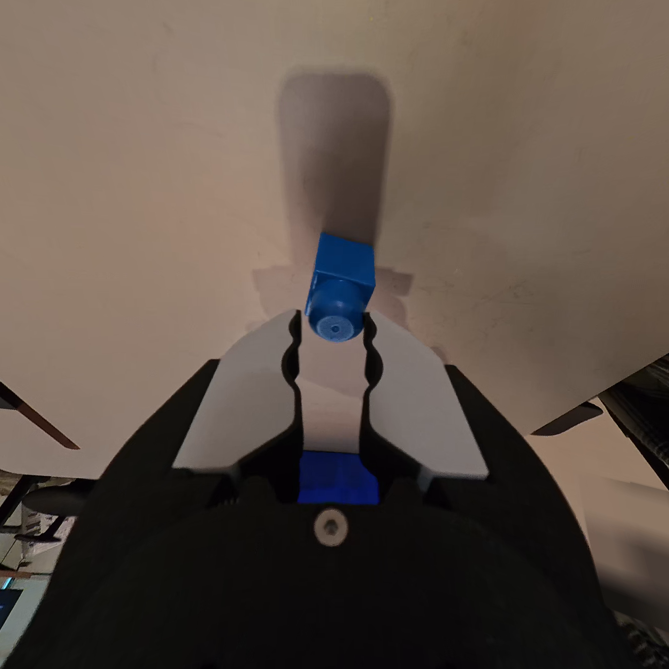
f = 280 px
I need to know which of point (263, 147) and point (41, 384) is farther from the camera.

point (41, 384)

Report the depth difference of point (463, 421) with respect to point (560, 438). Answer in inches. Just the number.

-69.9

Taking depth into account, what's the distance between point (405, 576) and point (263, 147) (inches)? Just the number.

6.2

